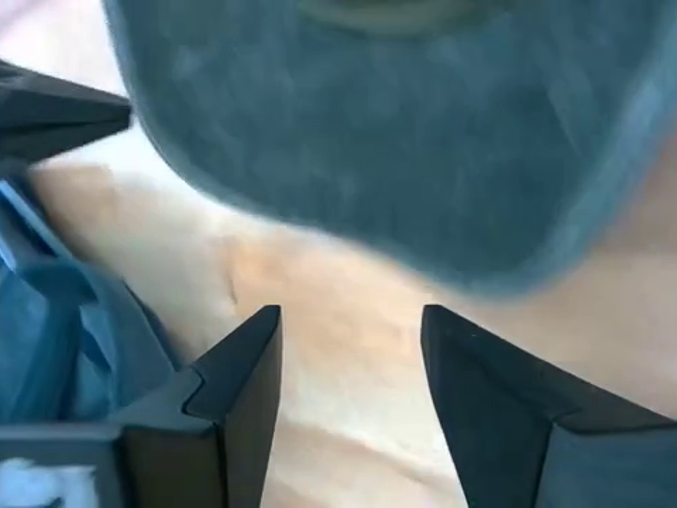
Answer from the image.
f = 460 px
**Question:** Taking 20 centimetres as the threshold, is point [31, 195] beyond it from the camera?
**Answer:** yes

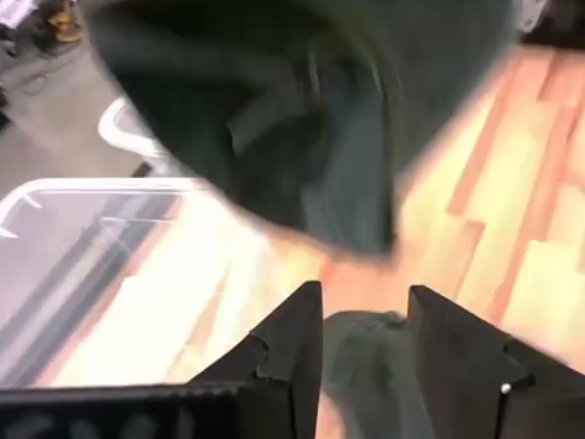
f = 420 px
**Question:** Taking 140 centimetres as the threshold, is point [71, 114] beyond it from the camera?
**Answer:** yes

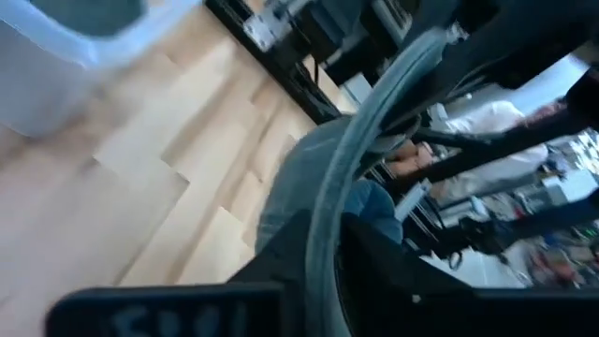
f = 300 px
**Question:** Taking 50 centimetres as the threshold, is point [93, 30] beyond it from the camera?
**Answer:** no

